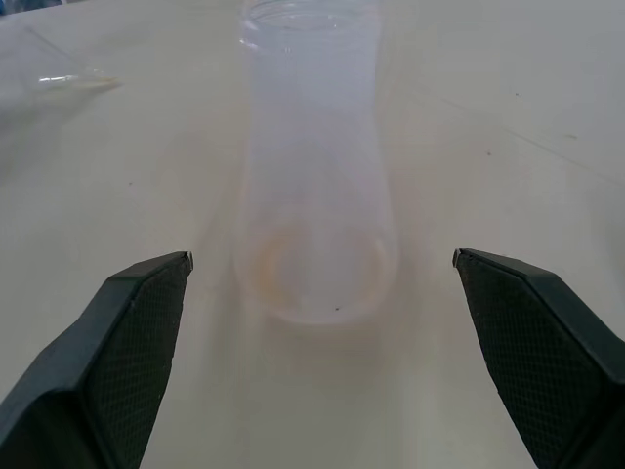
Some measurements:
Which is at less depth: the spot at pixel x=539, y=394 or the spot at pixel x=184, y=281?
=> the spot at pixel x=539, y=394
Which is at less depth: the spot at pixel x=106, y=90 or the spot at pixel x=108, y=285?
=> the spot at pixel x=108, y=285
How much distance separates the camera from the spot at pixel x=124, y=407?
=> 6.3 cm
Depth to the spot at pixel x=131, y=412, please.
=> 6.5 cm
The spot at pixel x=506, y=288 — depth?
=> 7.7 cm
